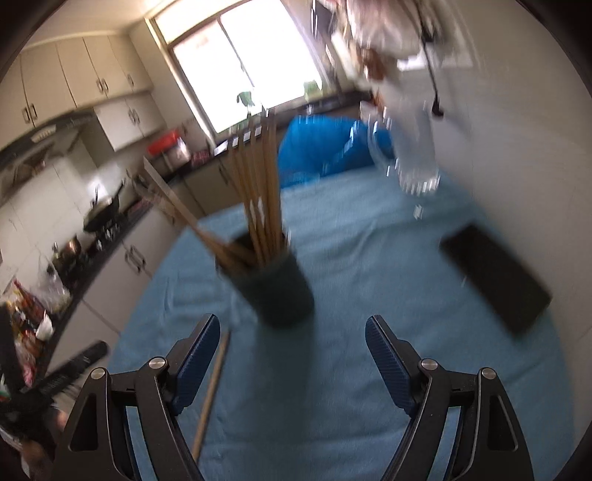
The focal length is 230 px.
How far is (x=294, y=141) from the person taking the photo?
67.6 cm

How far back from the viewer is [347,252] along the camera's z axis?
12.29 inches

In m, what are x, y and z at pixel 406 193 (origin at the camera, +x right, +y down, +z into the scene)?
(0.204, -0.112, 0.358)

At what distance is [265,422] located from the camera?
0.586 ft

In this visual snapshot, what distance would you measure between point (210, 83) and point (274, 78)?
0.586 m

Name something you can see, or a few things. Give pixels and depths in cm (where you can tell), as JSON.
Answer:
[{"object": "glass mug", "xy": [414, 166]}, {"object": "dark cup", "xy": [275, 285], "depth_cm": 21.2}]

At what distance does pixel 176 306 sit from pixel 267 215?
26.8 centimetres

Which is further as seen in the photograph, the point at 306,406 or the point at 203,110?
the point at 203,110

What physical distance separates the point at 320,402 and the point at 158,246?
1328 millimetres

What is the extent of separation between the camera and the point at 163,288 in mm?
439

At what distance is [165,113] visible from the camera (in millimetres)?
1581

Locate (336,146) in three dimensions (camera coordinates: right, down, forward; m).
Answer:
(0.149, -0.373, 0.697)

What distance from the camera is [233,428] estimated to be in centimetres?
18.1

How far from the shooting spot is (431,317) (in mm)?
194

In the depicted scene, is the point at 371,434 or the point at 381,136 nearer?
the point at 371,434

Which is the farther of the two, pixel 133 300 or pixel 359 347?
pixel 133 300

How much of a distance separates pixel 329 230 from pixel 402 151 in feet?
0.617

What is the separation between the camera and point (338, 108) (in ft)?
3.637
